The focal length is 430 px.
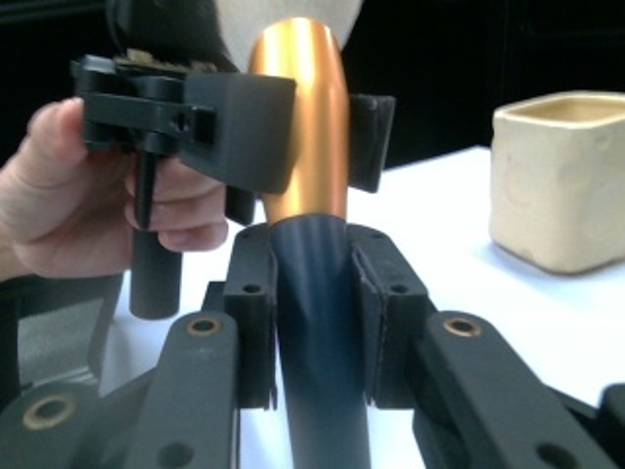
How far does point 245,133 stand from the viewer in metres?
0.088

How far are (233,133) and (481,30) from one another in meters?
1.242

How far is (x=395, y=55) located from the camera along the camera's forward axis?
109.3 centimetres

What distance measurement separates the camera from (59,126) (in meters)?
0.125

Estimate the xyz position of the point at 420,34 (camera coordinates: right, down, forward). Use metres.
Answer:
(0.269, -0.504, 1.093)

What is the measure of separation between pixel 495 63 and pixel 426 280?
3.451 ft

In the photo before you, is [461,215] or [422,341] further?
[461,215]

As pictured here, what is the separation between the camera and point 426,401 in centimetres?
6.8

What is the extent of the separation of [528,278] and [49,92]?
124.2 cm

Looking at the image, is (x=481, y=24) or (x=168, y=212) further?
(x=481, y=24)

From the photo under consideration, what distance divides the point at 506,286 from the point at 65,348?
1.738 metres

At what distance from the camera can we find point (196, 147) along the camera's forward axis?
100 millimetres

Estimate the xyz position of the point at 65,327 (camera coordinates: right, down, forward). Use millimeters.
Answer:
(-1066, 401, 1731)

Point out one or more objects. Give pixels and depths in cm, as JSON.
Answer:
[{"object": "dark handle", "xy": [319, 331], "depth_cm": 7.7}, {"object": "copper ferrule", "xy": [307, 116], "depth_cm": 8.3}]

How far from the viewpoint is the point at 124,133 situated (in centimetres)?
11.7

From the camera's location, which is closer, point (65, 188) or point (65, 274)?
point (65, 188)

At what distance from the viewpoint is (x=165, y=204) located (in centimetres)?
16.6

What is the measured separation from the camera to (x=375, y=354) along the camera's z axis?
7.5cm
